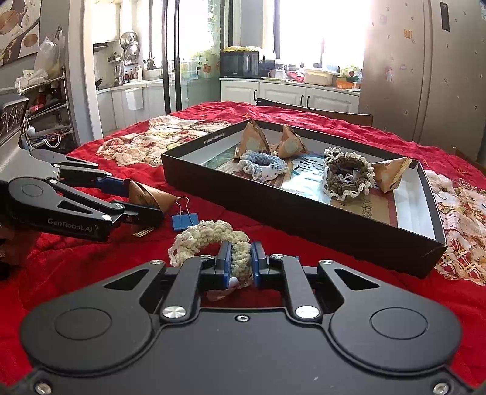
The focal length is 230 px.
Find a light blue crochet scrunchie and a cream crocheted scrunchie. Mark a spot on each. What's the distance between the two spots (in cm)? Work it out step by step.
Light blue crochet scrunchie: at (274, 166), depth ≈ 27.8 cm
Cream crocheted scrunchie: at (196, 238), depth ≈ 15.0 cm
Difference in the image plane ≈ 9.4 cm
Depth difference = 27.8 - 15.0 = 12.8 cm
Straight-line distance = sqrt(difference in the image plane^2 + depth difference^2) = sqrt(9.4^2 + 12.8^2) = 15.9 cm
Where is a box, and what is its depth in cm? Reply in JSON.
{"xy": [409, 243], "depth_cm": 14.1}
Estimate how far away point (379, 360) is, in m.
0.032
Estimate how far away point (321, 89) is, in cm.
161.2
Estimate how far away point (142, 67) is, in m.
3.200
